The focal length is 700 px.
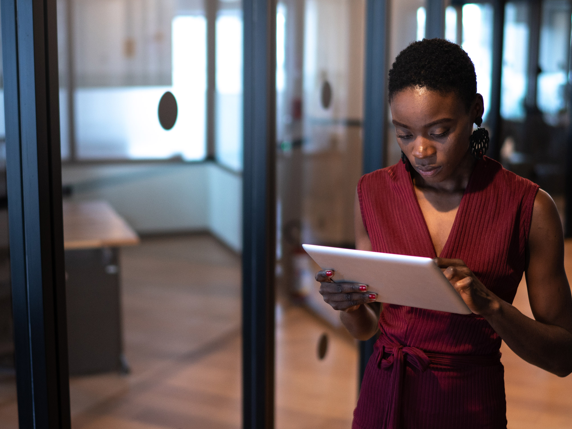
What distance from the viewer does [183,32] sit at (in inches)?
107

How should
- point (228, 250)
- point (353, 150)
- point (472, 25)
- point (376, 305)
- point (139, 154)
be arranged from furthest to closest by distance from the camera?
point (472, 25) → point (353, 150) → point (228, 250) → point (139, 154) → point (376, 305)

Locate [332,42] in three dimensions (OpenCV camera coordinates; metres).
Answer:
(0.30, -1.09, 4.40)

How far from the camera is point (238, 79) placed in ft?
9.10

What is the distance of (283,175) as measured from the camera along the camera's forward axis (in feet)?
14.5

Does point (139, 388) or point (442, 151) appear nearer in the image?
point (442, 151)

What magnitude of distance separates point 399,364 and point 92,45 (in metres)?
2.10

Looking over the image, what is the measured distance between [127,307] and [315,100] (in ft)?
6.63

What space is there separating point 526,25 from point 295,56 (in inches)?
139

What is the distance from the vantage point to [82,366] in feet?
6.89

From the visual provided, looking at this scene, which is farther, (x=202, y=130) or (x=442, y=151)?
(x=202, y=130)

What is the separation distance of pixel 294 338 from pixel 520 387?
1.34m

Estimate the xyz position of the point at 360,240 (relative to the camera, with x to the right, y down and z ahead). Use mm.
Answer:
(163, 56, 1523)

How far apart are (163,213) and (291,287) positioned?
1.57 m

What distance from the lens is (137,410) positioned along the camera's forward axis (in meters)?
2.96

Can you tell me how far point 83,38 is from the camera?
2.81m

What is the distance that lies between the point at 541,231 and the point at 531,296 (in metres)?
0.13

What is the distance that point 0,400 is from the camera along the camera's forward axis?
1924mm

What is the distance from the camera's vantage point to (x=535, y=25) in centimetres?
693

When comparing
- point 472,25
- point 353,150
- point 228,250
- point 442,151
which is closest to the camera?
point 442,151

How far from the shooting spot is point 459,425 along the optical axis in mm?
1375

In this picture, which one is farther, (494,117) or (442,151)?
(494,117)

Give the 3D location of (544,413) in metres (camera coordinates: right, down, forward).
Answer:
(1.34, 1.03, 3.63)
